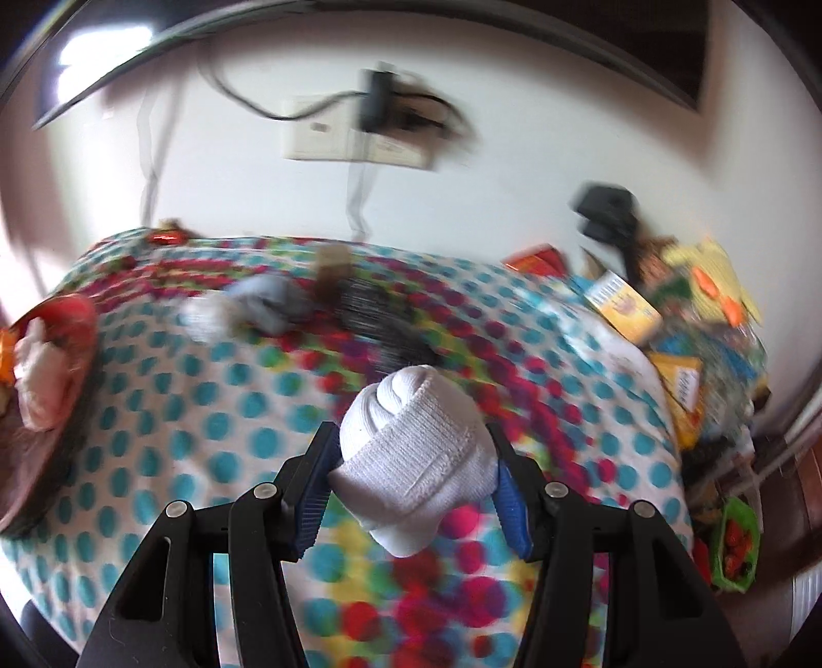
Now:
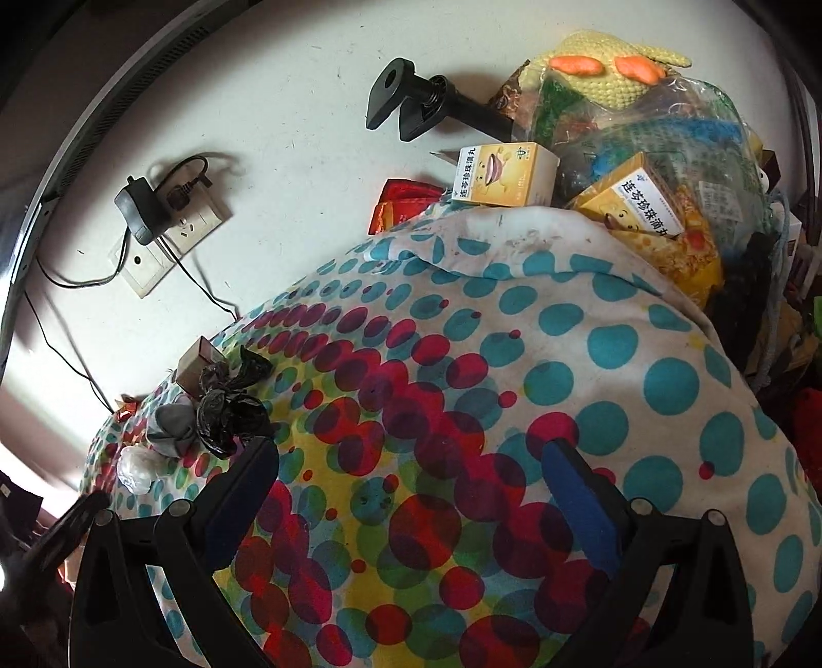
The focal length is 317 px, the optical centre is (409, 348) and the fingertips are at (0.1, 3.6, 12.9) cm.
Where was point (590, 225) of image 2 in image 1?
[657, 379]
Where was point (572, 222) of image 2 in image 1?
[651, 372]
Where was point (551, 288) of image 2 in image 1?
[623, 397]
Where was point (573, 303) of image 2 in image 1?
[631, 413]
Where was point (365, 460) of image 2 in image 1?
[509, 434]
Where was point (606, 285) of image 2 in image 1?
[650, 414]
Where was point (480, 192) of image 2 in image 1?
[610, 311]
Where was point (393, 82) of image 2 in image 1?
[617, 206]
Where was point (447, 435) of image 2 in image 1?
[559, 443]
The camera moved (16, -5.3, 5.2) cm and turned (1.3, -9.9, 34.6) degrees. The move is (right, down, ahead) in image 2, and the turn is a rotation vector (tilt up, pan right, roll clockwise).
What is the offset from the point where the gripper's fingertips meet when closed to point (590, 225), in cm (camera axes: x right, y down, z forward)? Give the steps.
Same point in image 1: (657, 379)
Lens distortion: too large to triangulate
Depth by eye ≈ 15.5 cm
Right of the camera ≈ 10.6 cm
Down from the camera ≈ -7.3 cm
From the fingertips = (right, down, depth) - fingertips = (10.6, -7.3, 15.5) - (0.1, 3.6, 12.9) = (10.5, -10.9, 2.6) cm
Is that point where the fingertips would close? no
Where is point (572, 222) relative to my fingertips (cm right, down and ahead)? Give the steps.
Same point in image 1: (651, 372)
Lens distortion: too large to triangulate
Depth by eye ≈ 16.2 cm
Right of the camera ≈ 9.8 cm
Down from the camera ≈ -7.6 cm
From the fingertips = (right, down, depth) - fingertips = (9.8, -7.6, 16.2) - (0.1, 3.6, 12.9) = (9.7, -11.2, 3.3) cm
Is that point where the fingertips would close? no
